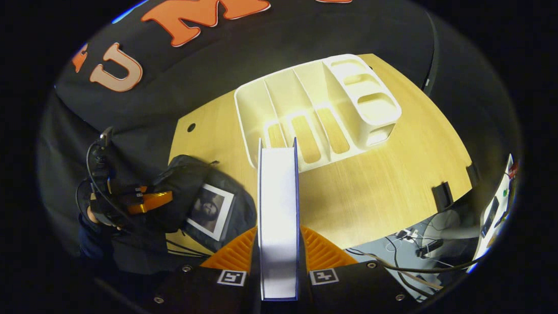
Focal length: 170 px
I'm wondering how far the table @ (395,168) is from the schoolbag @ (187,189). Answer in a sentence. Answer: That's roughly 56 centimetres.
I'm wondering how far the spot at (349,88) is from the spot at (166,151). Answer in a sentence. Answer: That's roughly 92 centimetres.
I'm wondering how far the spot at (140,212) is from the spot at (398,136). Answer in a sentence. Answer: That's roughly 68 centimetres.
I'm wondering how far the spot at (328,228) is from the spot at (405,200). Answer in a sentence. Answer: That's roughly 21 centimetres.
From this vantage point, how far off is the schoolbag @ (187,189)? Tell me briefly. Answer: About 39 centimetres.
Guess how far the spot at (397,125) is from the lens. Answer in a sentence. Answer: It's 38 centimetres away.
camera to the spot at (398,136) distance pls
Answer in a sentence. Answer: It's about 37 centimetres away.
